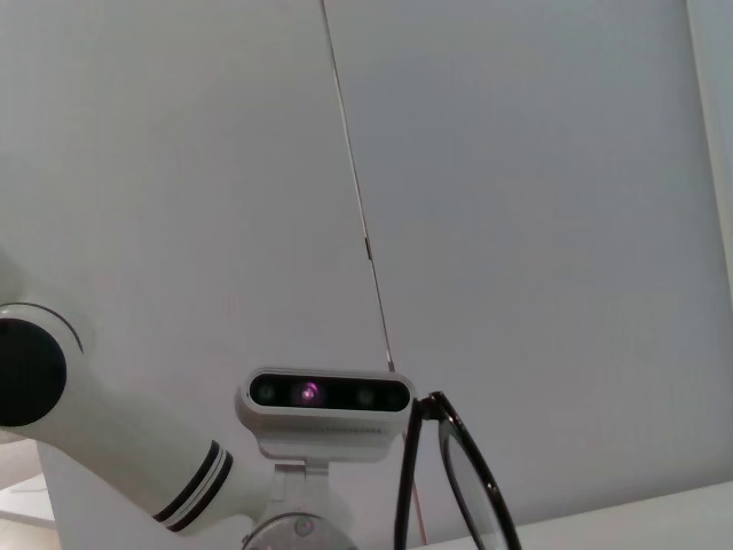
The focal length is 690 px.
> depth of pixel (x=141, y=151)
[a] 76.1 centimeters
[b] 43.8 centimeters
a
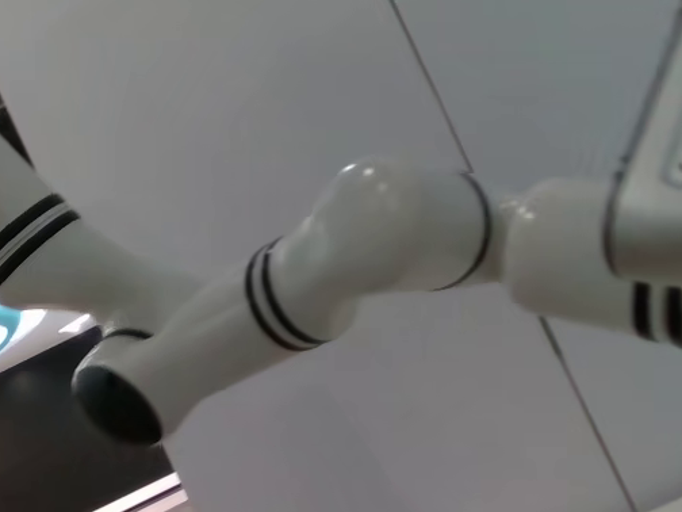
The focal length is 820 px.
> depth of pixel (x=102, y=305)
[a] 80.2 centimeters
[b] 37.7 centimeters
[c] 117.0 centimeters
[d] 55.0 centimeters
d
